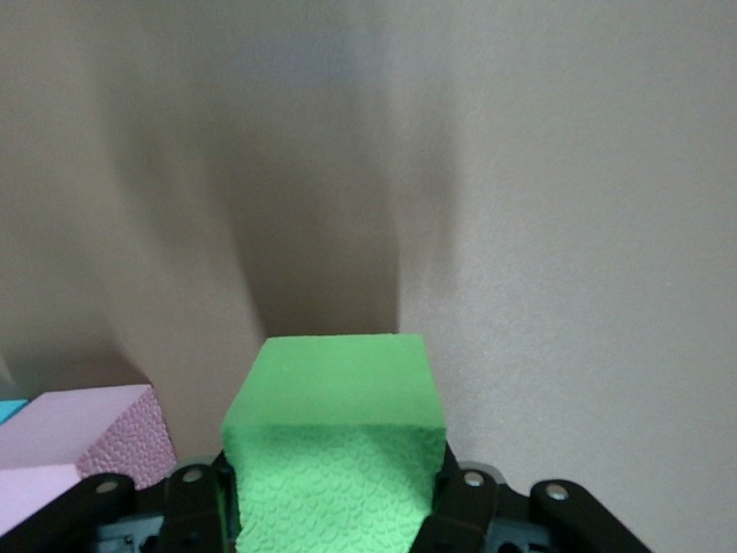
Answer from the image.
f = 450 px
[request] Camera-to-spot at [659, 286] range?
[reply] The depth of the spot at [659, 286] is 7.7 inches.
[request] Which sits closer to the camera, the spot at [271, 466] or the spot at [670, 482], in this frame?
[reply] Looking at the spot at [271, 466] and the spot at [670, 482], the camera sits closer to the spot at [271, 466].
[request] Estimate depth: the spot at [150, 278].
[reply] In this image, the depth of the spot at [150, 278] is roughly 8.2 inches.
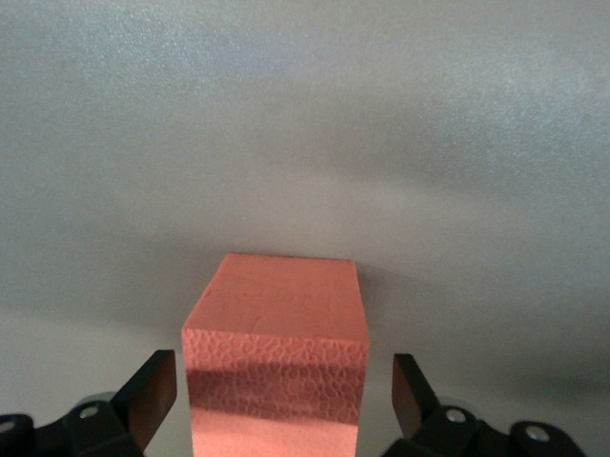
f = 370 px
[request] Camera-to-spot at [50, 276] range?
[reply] The depth of the spot at [50, 276] is 7.3 inches.
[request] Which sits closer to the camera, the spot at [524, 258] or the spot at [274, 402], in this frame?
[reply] Looking at the spot at [524, 258] and the spot at [274, 402], the camera sits closer to the spot at [274, 402].
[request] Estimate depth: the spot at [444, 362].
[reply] In this image, the depth of the spot at [444, 362] is roughly 7.4 inches.
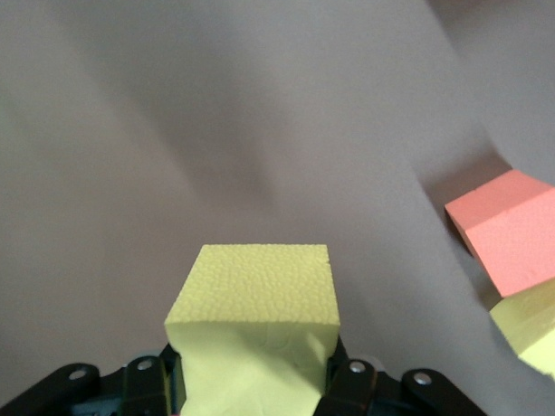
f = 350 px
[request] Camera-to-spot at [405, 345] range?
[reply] The depth of the spot at [405, 345] is 13.4 inches.
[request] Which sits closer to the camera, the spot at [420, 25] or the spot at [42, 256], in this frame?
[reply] Looking at the spot at [420, 25] and the spot at [42, 256], the camera sits closer to the spot at [420, 25].
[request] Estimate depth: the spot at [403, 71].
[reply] In this image, the depth of the spot at [403, 71] is roughly 10.5 inches.
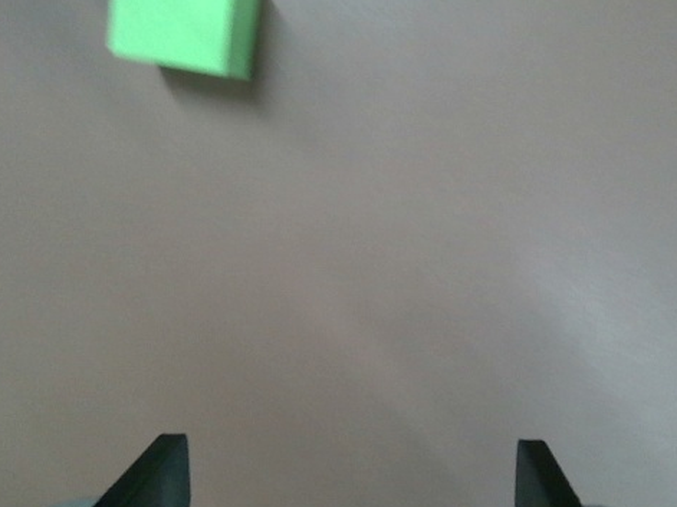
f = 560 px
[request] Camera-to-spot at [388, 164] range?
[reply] The depth of the spot at [388, 164] is 14.0 inches.
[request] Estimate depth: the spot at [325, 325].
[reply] In this image, the depth of the spot at [325, 325] is roughly 15.2 inches.
